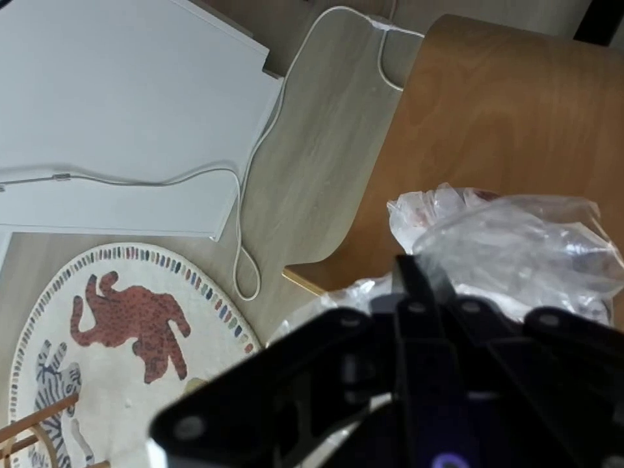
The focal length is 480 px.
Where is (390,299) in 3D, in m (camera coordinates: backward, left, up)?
(-0.142, -0.024, -0.020)

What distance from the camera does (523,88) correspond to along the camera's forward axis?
0.535 meters

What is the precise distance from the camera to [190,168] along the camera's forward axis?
4.224 feet

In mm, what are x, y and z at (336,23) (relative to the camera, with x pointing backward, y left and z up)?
(-1315, -68, 580)

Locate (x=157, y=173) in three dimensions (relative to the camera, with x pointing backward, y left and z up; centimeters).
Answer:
(-121.4, 38.7, 15.3)

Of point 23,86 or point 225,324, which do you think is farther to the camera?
point 225,324

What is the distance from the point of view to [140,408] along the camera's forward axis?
1649 millimetres

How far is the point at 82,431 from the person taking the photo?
1.824m

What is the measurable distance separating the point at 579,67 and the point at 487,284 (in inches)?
18.70

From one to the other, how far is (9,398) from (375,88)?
2.002 meters

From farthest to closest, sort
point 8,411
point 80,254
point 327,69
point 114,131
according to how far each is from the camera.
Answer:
1. point 8,411
2. point 80,254
3. point 327,69
4. point 114,131

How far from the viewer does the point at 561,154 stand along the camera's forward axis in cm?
51.7

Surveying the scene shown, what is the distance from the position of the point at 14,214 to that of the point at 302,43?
0.852 m

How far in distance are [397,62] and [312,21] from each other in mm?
296

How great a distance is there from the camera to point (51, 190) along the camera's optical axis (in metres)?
1.022

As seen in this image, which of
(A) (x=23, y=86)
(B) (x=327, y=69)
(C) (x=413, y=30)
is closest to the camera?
(A) (x=23, y=86)

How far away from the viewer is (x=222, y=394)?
0.095 meters

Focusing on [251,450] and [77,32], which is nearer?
[251,450]

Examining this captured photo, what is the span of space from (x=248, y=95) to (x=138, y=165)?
36.6 cm

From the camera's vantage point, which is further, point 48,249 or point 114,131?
point 48,249

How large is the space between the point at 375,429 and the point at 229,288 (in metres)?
1.420

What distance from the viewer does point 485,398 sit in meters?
0.097

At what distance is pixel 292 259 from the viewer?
4.460ft
